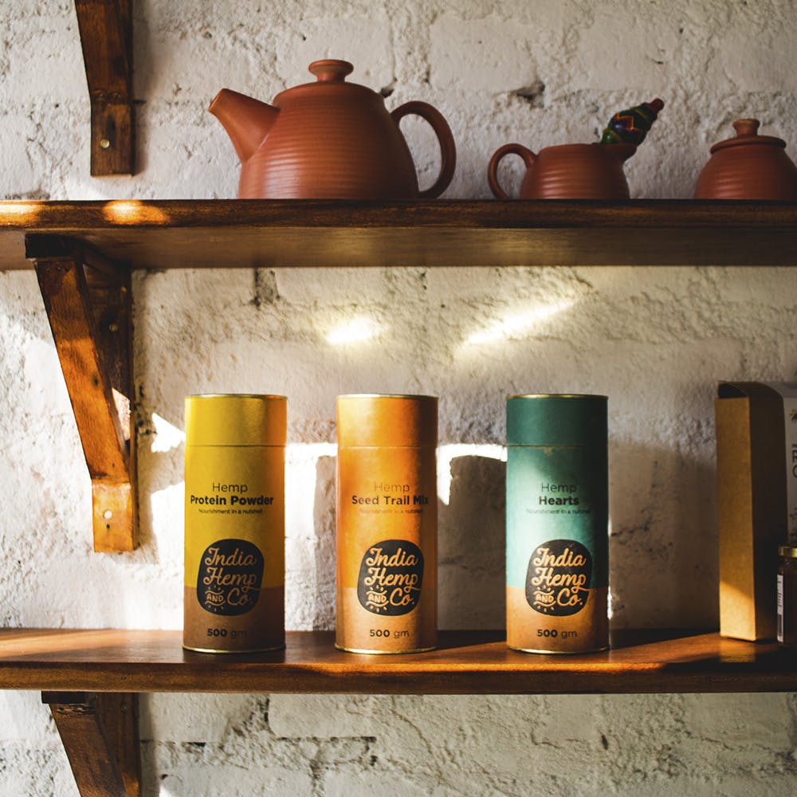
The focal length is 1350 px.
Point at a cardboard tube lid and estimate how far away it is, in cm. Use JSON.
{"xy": [386, 420], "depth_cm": 115.4}
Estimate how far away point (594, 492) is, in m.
1.164
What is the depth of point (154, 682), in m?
1.113
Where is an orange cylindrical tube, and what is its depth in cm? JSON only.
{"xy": [386, 522], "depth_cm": 115.5}
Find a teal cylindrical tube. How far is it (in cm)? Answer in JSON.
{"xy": [556, 524], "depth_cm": 115.7}
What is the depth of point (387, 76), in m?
1.317
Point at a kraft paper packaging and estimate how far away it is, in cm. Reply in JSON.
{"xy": [235, 524], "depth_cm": 116.3}
